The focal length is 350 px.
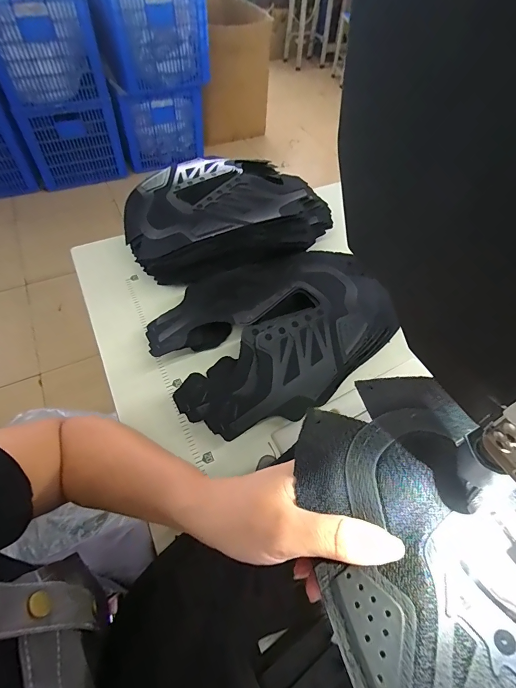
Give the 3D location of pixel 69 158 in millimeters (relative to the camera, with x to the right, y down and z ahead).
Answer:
(-1004, -988, 1833)

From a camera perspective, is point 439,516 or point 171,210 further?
point 171,210

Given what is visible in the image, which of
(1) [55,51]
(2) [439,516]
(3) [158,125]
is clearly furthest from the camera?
(3) [158,125]

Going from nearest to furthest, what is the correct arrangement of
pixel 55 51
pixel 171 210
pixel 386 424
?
pixel 386 424
pixel 171 210
pixel 55 51

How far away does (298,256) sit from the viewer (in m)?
0.508

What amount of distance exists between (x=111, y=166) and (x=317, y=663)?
2.312m

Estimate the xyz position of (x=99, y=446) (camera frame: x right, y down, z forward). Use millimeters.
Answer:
(-131, 84, 289)

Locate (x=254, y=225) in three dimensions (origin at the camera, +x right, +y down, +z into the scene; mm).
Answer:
(-6, -165, 480)

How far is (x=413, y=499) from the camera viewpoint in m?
0.183

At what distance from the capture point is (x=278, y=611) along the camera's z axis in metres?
0.263

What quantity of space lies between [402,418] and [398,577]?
3.20 inches

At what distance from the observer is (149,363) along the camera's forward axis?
43.8cm

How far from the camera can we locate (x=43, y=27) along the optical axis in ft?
4.711

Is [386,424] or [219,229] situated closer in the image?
[386,424]

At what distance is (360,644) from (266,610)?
0.137 metres

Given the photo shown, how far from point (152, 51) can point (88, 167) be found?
2.153ft

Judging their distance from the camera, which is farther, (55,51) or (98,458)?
(55,51)

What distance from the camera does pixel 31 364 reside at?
4.250 ft

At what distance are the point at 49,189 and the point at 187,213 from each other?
179.5 centimetres

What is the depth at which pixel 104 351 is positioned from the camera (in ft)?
1.411

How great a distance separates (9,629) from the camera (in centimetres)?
19.9

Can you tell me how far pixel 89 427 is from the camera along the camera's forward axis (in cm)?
31.3

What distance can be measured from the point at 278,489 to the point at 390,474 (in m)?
0.061
